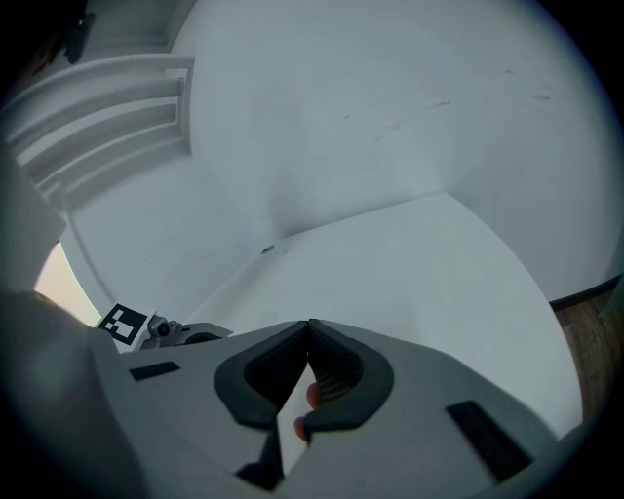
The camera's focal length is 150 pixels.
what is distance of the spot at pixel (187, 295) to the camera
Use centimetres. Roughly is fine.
72

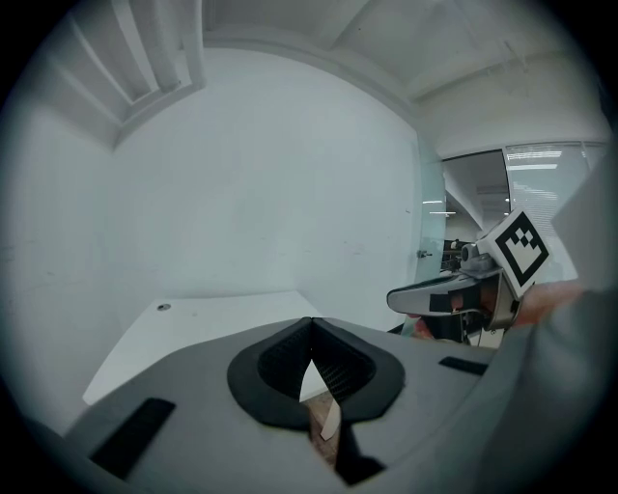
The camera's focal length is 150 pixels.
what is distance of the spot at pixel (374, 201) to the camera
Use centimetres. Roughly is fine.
106

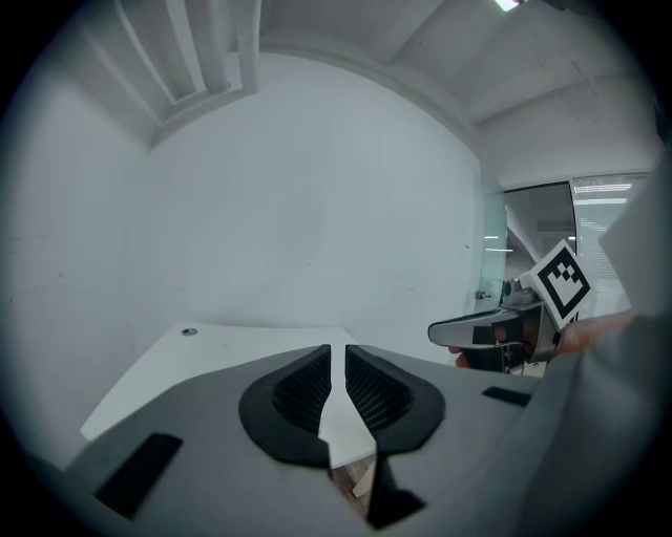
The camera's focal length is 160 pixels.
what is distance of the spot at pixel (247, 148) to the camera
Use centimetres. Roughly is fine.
59

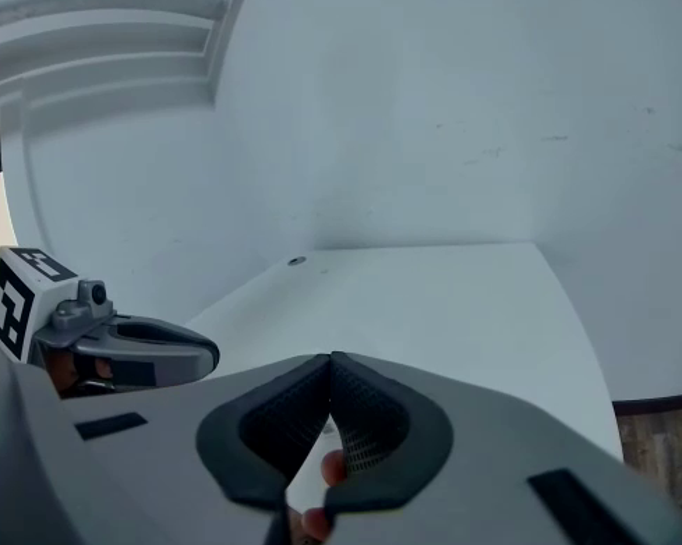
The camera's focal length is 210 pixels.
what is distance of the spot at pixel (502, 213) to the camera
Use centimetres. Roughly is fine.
43

